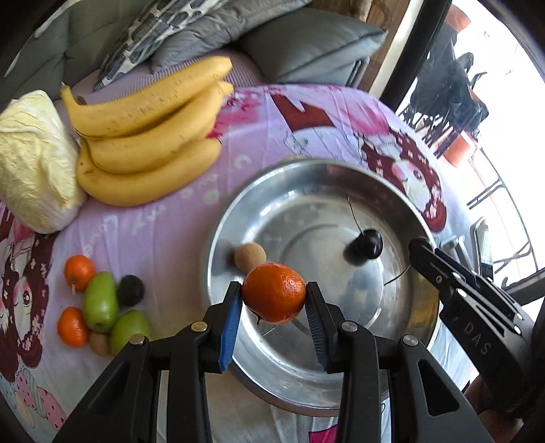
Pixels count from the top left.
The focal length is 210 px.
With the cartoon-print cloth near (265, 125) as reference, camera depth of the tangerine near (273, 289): closer.
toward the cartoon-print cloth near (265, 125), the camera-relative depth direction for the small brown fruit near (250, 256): farther
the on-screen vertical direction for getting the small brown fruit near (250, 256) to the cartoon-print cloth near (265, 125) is up
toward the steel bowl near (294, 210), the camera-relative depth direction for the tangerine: farther
